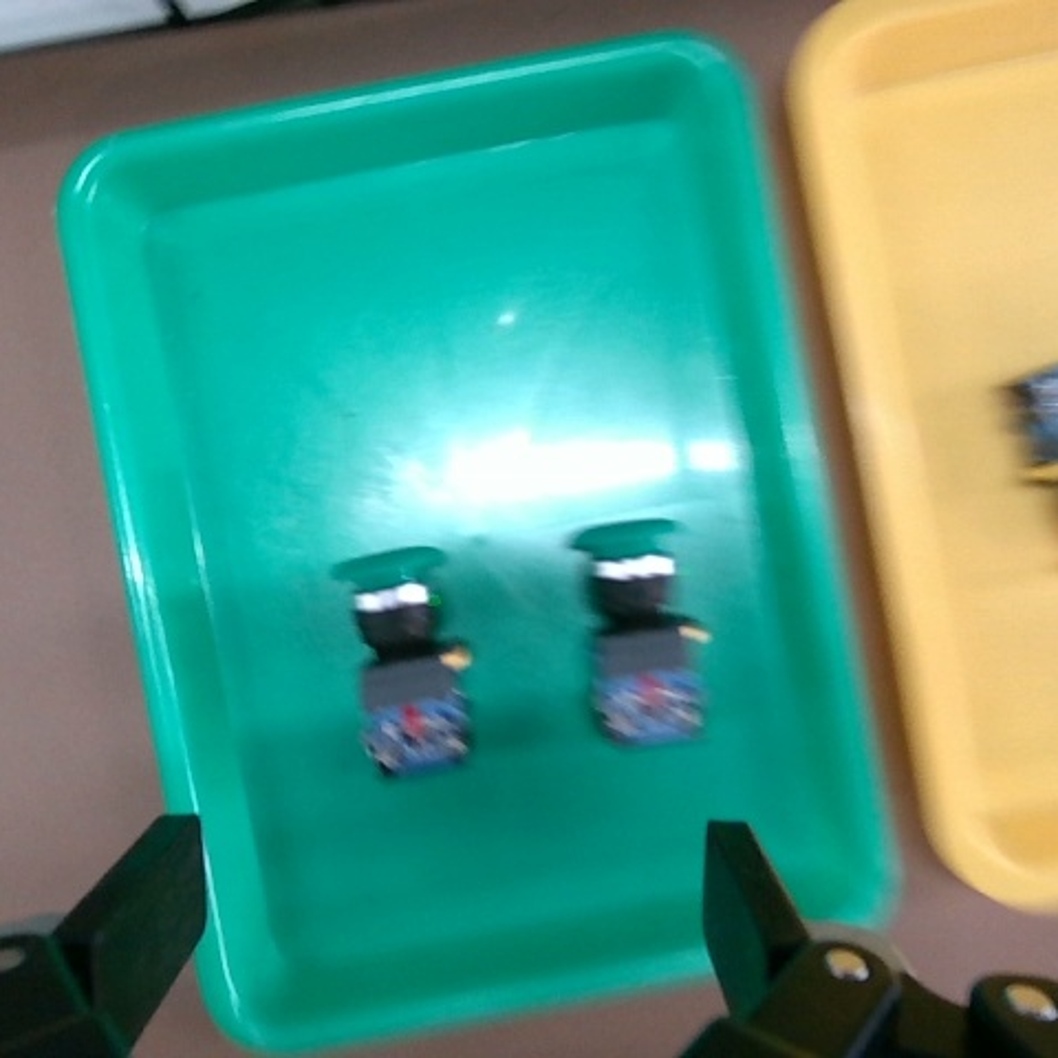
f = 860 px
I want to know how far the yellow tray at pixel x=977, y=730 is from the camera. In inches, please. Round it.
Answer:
13 in.
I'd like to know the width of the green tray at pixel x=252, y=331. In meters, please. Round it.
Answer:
0.25 m.
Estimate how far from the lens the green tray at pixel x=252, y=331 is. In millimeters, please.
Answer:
328 mm.
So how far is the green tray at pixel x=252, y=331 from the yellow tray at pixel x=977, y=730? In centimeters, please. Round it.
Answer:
32 cm.
